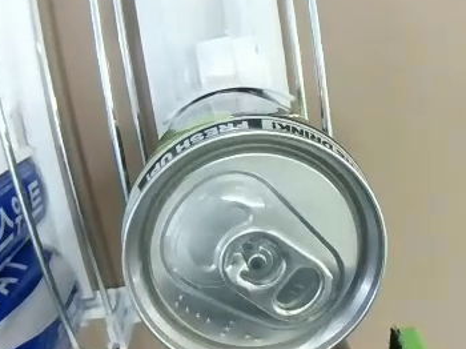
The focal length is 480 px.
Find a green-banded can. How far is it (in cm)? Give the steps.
Location: (254, 236)
Endpoints: (148, 163), (356, 325)
Size in the image = √((356 − 148)² + (325 − 163)²) = 264 px
Actual size ≈ 6.5 cm
Distance = focal length × actual size / size in the image = 480 × 6.5 / 264 = 11.8 cm
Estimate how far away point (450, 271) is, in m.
0.266
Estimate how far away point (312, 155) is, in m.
0.112
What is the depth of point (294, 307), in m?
0.116
